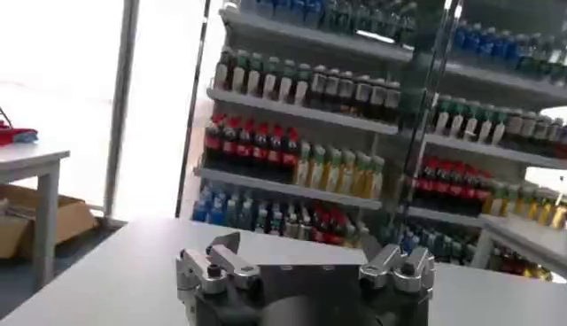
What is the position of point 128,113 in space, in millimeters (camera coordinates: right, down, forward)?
(-1016, -344, 1889)

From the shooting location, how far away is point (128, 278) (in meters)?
0.38

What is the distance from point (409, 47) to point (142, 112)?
1.62 meters

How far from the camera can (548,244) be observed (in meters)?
1.00

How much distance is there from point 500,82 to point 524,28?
1.682 feet

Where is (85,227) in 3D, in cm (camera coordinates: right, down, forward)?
(-120.3, 36.5, 175.4)

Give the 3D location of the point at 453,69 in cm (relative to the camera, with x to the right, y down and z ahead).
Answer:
(78.0, -44.9, 134.0)

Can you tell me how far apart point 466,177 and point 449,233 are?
1.125 feet

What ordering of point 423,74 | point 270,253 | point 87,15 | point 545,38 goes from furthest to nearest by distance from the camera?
1. point 87,15
2. point 545,38
3. point 423,74
4. point 270,253

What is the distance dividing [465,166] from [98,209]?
7.445 feet

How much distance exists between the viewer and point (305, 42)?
4.521ft

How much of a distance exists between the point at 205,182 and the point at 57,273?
857 millimetres

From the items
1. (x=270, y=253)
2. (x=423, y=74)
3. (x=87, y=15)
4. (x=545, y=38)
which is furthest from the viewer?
(x=87, y=15)

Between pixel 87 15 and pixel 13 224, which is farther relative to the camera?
pixel 87 15

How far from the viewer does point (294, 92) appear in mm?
1353

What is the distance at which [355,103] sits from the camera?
4.529 ft

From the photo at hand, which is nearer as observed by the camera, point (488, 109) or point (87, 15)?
point (488, 109)

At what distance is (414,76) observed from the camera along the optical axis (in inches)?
52.02

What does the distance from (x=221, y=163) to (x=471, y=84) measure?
1335 millimetres

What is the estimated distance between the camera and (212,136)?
1.32 metres

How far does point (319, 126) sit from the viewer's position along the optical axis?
1.68 meters

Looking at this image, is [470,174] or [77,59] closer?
[470,174]

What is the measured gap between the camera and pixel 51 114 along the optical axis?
1888 mm
